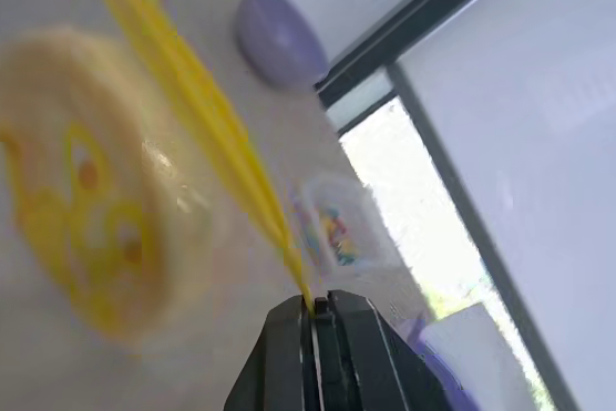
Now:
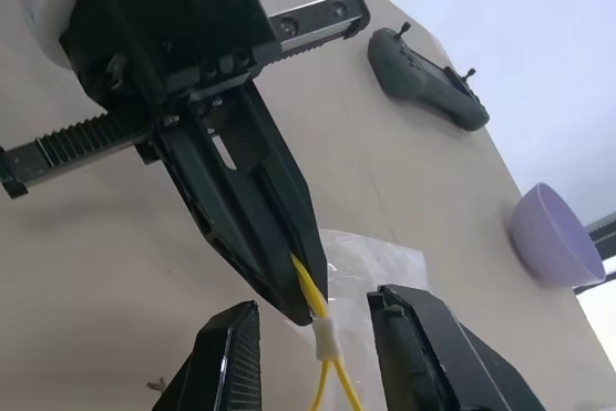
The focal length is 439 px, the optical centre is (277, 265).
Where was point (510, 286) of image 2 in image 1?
[229, 85]
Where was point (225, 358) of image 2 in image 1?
on the gripper
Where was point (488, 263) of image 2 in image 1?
[200, 60]
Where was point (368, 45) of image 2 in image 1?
out of view
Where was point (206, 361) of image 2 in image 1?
on the gripper
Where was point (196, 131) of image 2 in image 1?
out of view
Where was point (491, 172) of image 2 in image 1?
out of view
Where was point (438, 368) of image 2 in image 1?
on the gripper
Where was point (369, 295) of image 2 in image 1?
on the gripper
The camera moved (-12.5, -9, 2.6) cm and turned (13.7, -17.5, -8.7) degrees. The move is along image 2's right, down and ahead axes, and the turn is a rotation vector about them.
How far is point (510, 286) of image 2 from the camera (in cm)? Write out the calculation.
Match in image 1: (229, 85)
Lens distortion: small
Without the rotation = (229, 85) rotated by (-13.7, 17.5, 8.7) degrees = (382, 202)
Disparity in x = 382 − 510 = -128 px
Pixels from centre = 382 − 277 = 105 px
Depth = (focal length × move right − pixels from centre × move ahead) ÷ disparity = (439 × (-12.5) − 105 × 2.6) ÷ (-128) = (-5487.5 − 273) ÷ (-128) = -5760.5 ÷ (-128) = 45.0 cm
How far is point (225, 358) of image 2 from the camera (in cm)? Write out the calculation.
Match in image 1: it moves with the camera, so can't triangulate
Estimated depth ≈ 7.4 cm
